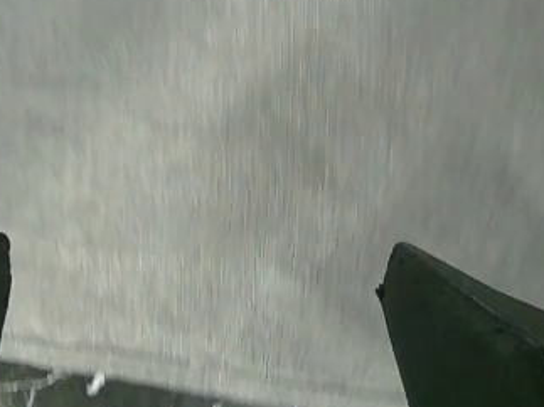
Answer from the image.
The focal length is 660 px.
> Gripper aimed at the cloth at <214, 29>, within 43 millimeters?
Yes.
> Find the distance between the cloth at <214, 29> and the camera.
245 millimeters.
